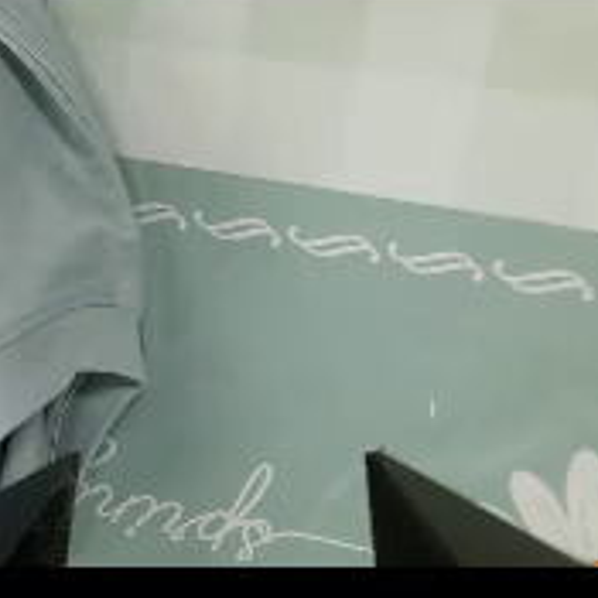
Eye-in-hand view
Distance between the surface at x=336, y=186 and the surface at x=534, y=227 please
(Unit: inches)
2.8 inches.
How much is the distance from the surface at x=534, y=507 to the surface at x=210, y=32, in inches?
8.4 inches.
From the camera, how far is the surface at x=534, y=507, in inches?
12.0 inches.
